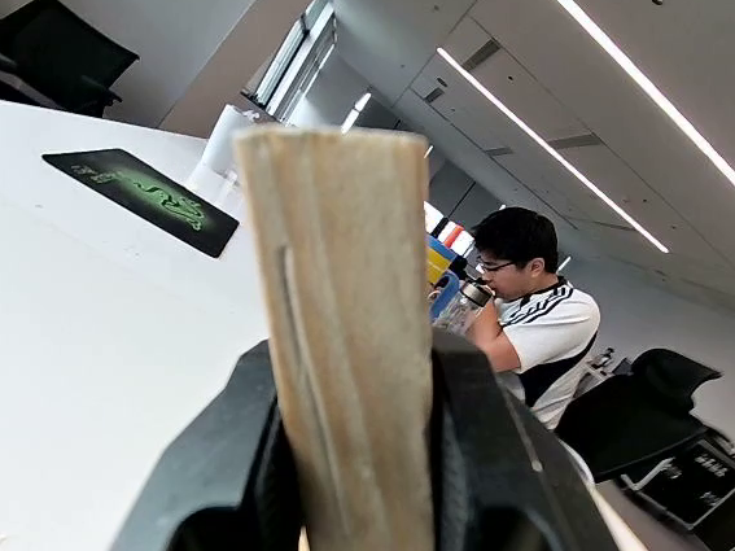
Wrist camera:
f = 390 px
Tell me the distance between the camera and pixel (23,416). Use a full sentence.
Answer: The camera depth at pixel (23,416) is 189 mm.
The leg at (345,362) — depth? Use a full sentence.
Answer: Seen from the camera, the leg at (345,362) lies at a depth of 58 mm.
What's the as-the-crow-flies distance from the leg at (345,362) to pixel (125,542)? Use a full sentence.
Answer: The real-world distance between the leg at (345,362) and pixel (125,542) is approximately 35 mm.
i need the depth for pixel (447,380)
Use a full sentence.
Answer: The camera's distance to pixel (447,380) comes out to 67 mm.
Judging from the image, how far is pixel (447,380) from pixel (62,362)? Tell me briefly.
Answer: Straight-line distance, pixel (447,380) to pixel (62,362): 261 mm.
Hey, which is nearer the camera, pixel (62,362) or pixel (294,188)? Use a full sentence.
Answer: Of pixel (62,362) and pixel (294,188), the camera is closer to pixel (294,188).
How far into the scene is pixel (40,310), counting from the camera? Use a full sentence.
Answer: Pixel (40,310) is at a depth of 256 mm.
